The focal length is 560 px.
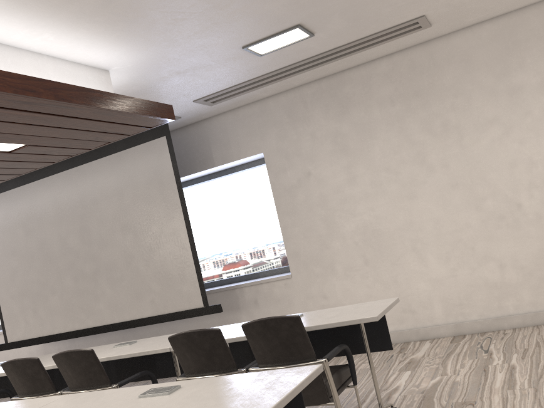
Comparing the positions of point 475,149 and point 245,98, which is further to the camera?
point 245,98

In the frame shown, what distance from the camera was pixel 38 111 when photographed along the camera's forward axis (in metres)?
3.55

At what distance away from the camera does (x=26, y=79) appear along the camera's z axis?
323cm

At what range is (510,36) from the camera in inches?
205

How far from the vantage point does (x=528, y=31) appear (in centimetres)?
514

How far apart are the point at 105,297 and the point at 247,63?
337 centimetres

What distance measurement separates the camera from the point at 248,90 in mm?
5826

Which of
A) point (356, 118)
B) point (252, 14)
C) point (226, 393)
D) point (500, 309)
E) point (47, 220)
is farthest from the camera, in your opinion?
point (47, 220)

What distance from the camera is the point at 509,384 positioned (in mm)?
3807

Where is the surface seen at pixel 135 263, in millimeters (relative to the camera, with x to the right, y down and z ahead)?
(-1575, 686, 6419)

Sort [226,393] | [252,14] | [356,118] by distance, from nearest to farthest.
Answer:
[226,393] → [252,14] → [356,118]

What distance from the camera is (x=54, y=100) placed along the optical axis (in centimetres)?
339

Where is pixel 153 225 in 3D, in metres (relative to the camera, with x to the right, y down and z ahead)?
(-1.34, 0.25, 6.28)

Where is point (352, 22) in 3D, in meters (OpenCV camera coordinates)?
(0.66, -1.48, 4.56)

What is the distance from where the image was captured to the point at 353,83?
5876mm

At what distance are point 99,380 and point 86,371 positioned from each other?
11 centimetres

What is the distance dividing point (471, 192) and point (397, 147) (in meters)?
0.87

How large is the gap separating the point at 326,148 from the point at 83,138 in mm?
2623

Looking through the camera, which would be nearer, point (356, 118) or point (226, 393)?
point (226, 393)

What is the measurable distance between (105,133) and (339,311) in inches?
90.5

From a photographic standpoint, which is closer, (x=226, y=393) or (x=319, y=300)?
(x=226, y=393)

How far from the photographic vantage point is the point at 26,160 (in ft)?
15.5

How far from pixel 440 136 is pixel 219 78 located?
2240 mm
